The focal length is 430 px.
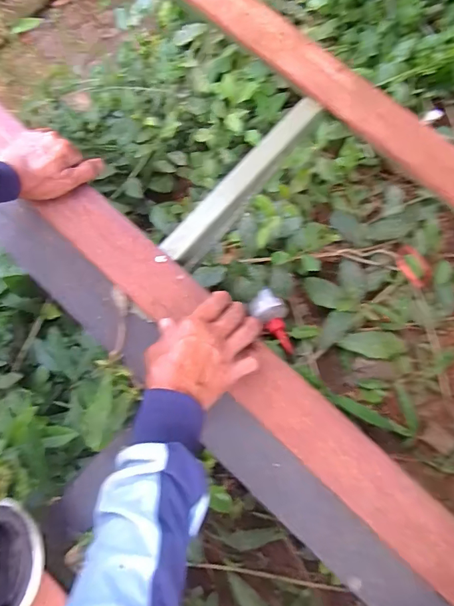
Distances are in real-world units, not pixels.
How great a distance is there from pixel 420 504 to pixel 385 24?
2.836ft

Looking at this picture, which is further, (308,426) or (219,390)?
(308,426)

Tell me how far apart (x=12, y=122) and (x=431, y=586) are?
703mm

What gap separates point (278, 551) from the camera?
79.5 centimetres

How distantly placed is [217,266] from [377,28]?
607 millimetres

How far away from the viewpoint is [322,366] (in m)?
0.81

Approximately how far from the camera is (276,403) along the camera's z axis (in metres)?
0.49

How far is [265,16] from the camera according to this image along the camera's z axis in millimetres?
540

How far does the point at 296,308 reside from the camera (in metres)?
0.83

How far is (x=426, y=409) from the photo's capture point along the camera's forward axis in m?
0.77

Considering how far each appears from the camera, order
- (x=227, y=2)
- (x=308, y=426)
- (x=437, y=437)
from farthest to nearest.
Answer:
1. (x=437, y=437)
2. (x=227, y=2)
3. (x=308, y=426)

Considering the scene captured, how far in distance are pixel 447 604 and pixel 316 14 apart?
103.7 cm

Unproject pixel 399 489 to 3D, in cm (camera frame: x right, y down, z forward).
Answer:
(17.9, 18.3, 48.0)

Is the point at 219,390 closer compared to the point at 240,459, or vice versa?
the point at 219,390

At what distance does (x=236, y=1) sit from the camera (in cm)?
54.0

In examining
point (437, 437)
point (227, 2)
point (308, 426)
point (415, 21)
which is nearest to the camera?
point (308, 426)

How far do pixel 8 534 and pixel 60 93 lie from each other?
1119 millimetres

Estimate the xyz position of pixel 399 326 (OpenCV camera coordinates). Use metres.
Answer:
(0.297, 0.026, 0.751)

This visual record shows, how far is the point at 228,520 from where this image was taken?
31.51 inches

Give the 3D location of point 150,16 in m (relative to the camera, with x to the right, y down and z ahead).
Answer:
(-0.193, -0.742, 0.992)

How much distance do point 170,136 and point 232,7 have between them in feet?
1.35

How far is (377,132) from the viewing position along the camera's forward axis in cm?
53.8

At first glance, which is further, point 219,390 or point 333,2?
point 333,2
